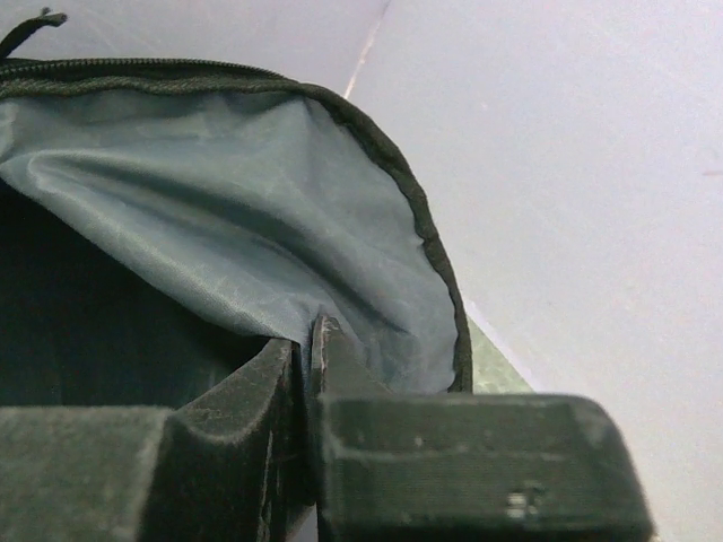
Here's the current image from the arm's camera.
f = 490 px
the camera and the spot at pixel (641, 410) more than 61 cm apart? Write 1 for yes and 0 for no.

0

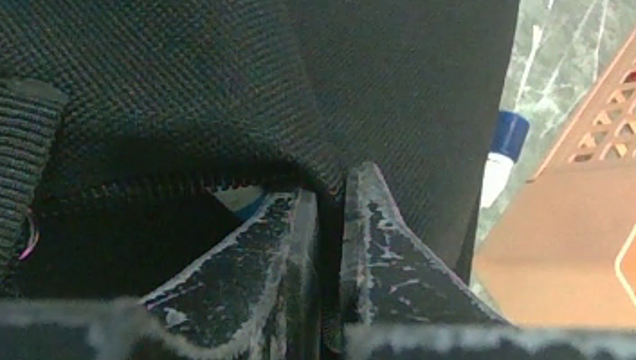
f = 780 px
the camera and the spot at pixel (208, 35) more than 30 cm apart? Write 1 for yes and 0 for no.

0

